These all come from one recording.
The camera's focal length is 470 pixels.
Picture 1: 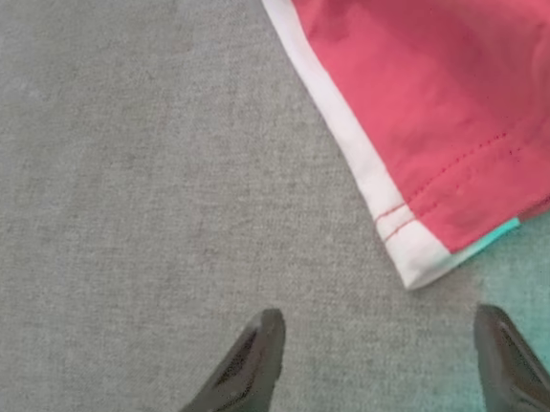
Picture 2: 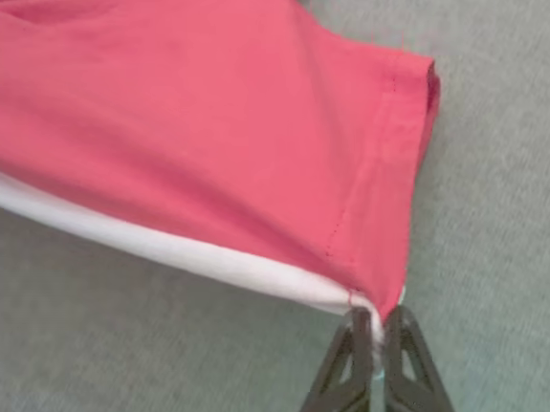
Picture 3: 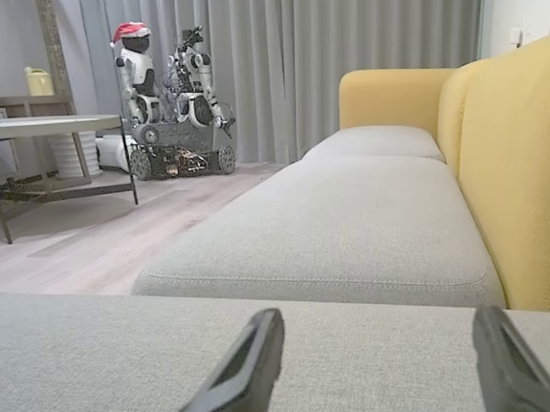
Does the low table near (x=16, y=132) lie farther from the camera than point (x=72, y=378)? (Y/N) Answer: Y
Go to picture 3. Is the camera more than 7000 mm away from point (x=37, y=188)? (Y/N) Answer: N
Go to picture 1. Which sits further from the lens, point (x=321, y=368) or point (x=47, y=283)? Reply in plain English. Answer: Point (x=47, y=283), it's more distant.
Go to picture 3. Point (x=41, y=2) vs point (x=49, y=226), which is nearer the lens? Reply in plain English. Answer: The nearer one is point (x=49, y=226).
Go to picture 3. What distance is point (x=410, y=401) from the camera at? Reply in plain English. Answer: It's about 290 mm away.
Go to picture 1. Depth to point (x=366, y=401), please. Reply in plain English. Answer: Around 105 mm.
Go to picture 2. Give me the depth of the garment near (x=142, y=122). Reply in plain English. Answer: It's 192 mm away.
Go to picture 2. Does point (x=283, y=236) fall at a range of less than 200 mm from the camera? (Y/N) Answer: Y
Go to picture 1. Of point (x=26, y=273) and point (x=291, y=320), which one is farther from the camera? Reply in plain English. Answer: Point (x=26, y=273) is the farther one.
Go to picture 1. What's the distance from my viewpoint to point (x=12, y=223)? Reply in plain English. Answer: It's about 194 mm away.
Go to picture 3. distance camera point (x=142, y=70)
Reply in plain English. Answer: About 3857 mm from the camera.
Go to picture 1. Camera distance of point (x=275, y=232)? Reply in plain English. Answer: Depth: 134 mm.
